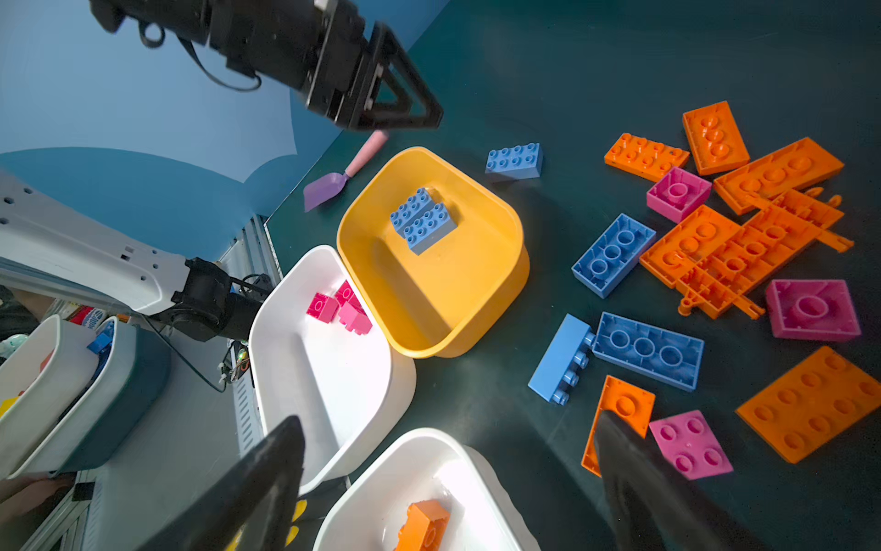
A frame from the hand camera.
If this photo were flipped horizontally, left to right, would the orange brick at pixel <809, 406> be on the left or right side of the blue brick at pixel <610, 259>? left
From the camera's angle, does the orange brick at pixel <809, 406> head right if it's pushed away from the blue brick at pixel <610, 259>? yes
